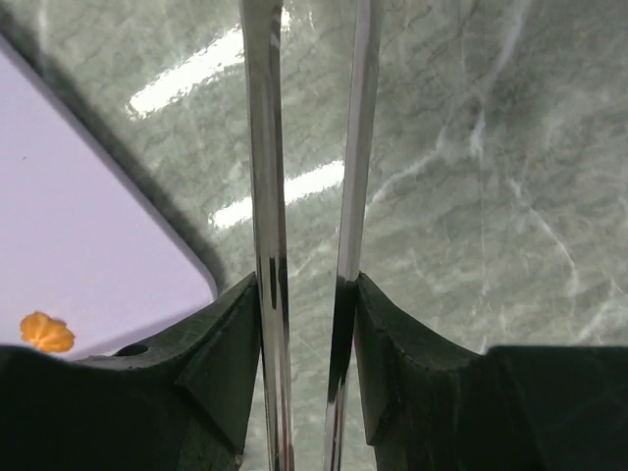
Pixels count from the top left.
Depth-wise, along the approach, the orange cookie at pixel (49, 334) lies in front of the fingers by 5.3 centimetres.
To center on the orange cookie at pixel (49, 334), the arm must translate left.
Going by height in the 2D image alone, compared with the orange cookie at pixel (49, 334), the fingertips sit higher.
